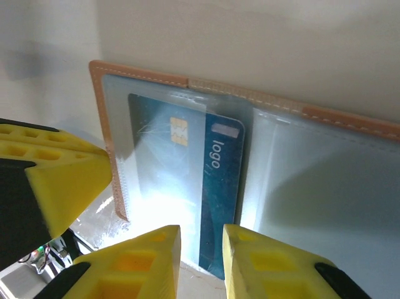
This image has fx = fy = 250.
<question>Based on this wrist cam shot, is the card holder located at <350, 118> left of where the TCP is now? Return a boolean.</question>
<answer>false</answer>
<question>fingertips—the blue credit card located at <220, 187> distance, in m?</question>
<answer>It's 0.021 m.</answer>
